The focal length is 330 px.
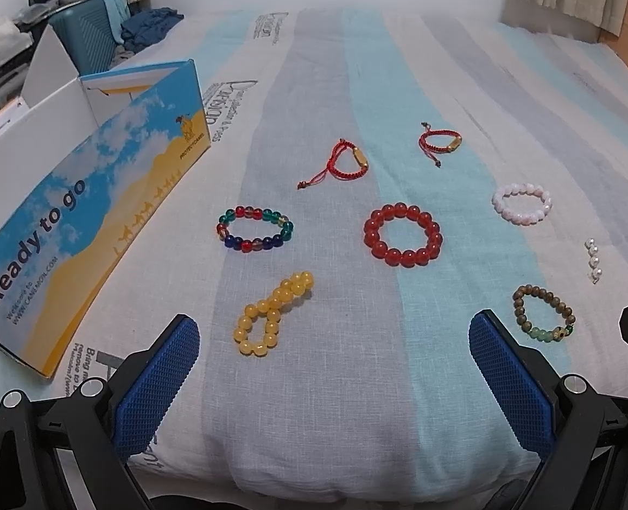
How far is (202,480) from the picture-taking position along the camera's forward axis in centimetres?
19.7

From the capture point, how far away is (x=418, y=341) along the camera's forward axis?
0.773 feet

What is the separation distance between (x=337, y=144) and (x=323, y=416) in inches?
12.05

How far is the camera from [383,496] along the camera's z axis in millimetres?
185

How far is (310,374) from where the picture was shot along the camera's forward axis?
22.2 cm

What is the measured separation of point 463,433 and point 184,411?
0.629ft

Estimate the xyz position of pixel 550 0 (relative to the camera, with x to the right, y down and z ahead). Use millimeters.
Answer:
(901, -962, 748)

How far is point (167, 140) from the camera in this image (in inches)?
12.56

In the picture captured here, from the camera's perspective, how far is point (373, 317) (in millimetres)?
250

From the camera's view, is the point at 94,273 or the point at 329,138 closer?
the point at 94,273

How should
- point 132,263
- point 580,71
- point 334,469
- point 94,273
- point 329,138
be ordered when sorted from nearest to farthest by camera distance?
1. point 334,469
2. point 94,273
3. point 132,263
4. point 329,138
5. point 580,71

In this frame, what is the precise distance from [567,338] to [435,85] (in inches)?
21.25

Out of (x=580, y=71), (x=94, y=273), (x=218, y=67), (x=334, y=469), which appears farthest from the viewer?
(x=580, y=71)

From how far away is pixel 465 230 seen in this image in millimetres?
304

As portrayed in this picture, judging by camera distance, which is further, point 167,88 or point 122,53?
point 122,53

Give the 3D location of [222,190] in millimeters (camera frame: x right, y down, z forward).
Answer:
(-99, -68, 346)

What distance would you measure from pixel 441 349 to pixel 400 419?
0.206ft

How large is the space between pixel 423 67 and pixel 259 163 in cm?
51.9

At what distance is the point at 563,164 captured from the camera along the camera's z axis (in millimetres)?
381

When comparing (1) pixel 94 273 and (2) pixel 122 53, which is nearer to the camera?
(1) pixel 94 273

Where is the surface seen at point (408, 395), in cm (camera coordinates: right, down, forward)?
(6.4, 9.8, 21.0)

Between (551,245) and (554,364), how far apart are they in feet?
0.449

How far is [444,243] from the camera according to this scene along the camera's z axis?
0.970 ft
